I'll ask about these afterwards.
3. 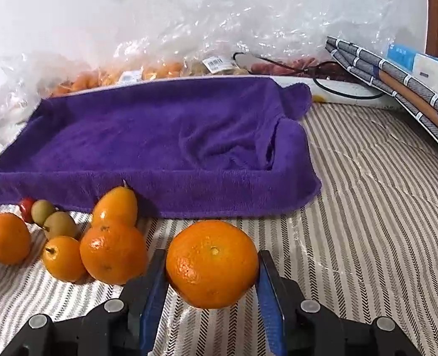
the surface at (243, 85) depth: 31.7 cm
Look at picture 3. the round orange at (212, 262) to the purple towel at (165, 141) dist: 19.3 cm
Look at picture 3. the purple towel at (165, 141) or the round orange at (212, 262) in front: the round orange
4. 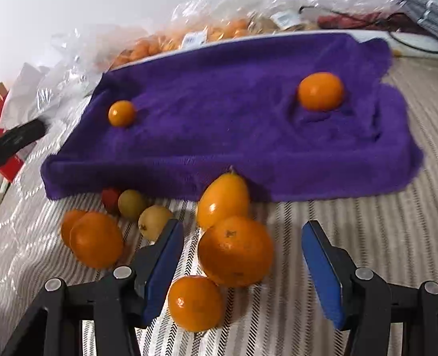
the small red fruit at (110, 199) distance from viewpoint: 19.9 cm
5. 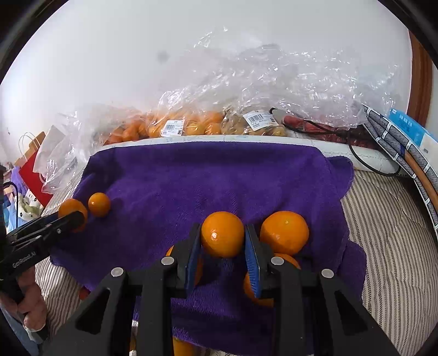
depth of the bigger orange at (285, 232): 11.6 cm
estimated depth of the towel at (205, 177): 21.2 cm
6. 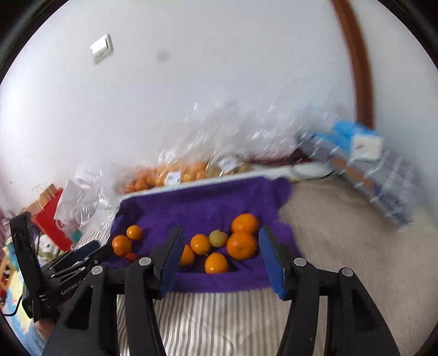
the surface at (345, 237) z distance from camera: 20.3 cm
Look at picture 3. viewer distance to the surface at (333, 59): 33.9 cm
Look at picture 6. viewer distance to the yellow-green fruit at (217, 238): 24.6 cm
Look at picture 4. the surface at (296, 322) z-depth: 11.5 cm
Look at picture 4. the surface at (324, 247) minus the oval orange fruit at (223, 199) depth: -6.1 cm
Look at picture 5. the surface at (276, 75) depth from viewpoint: 25.2 cm
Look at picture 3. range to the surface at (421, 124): 22.9 cm
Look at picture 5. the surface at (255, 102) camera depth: 26.0 cm
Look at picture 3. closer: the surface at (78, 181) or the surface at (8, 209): the surface at (78, 181)
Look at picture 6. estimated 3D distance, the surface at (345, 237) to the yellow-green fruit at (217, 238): 20.3 cm
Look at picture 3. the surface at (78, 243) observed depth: 14.7 cm
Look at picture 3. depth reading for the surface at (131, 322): 6.7 cm
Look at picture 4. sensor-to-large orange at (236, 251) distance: 11.6 cm
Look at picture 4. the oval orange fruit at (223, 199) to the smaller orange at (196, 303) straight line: 6.3 cm
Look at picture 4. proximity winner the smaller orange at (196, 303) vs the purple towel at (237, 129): the smaller orange
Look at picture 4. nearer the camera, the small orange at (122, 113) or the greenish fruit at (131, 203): the greenish fruit
